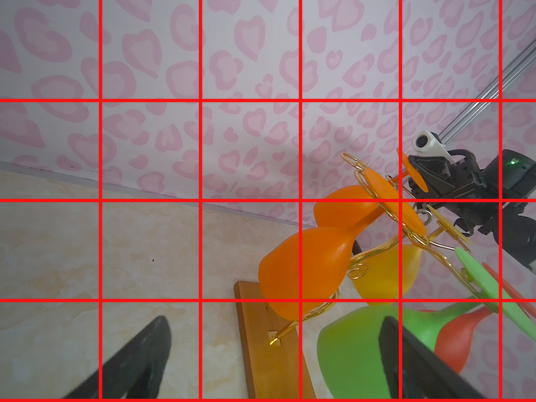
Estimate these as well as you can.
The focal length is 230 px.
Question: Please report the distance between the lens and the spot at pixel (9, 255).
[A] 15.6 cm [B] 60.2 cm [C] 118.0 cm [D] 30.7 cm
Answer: D

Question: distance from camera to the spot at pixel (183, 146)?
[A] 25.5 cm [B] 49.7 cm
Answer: B

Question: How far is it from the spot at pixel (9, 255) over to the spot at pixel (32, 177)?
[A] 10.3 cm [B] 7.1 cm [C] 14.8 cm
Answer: C

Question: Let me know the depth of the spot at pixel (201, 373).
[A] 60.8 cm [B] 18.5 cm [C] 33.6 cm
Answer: C

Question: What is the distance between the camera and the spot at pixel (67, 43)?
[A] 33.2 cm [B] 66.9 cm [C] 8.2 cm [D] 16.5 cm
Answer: A

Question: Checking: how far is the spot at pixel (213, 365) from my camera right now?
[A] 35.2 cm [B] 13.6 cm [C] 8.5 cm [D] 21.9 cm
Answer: A

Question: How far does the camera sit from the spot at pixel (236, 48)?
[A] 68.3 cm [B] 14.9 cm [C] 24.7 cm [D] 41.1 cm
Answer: D

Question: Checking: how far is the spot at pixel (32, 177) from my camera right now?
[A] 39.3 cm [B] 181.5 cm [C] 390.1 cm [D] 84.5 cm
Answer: A

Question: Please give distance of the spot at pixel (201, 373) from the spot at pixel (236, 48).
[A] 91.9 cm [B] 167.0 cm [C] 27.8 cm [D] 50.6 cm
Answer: D

